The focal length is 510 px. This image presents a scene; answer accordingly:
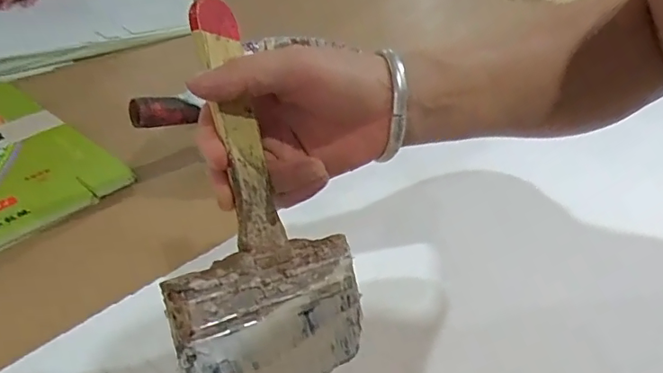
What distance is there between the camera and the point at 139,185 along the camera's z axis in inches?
23.57

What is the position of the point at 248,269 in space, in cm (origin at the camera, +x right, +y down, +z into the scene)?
(-4.0, 4.1, 25.0)

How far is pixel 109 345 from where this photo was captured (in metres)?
0.385

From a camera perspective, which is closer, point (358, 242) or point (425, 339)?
point (425, 339)

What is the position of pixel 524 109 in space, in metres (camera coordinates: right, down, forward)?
(0.121, -0.048, 0.326)

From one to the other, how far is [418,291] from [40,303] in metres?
0.359

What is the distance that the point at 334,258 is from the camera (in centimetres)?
29.6

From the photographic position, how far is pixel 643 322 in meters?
0.410

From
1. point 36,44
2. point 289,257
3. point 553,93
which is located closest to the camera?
point 289,257

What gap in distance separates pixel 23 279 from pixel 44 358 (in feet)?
0.451

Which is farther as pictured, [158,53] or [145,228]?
[158,53]

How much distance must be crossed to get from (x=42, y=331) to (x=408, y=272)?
1.190 ft

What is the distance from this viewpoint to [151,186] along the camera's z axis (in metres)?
0.600

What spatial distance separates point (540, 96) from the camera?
12.87 inches

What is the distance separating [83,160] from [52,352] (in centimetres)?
27.5

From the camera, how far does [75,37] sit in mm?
1310

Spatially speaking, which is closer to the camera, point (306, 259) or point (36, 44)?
point (306, 259)

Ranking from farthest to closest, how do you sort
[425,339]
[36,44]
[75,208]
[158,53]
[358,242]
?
1. [36,44]
2. [158,53]
3. [75,208]
4. [358,242]
5. [425,339]

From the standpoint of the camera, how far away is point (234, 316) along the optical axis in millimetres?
237

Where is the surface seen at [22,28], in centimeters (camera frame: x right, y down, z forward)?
(-72.0, -36.8, 121.2)

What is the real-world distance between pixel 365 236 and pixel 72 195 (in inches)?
13.00

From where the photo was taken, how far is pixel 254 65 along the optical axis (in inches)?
10.02

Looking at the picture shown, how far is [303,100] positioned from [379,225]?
24.8 centimetres
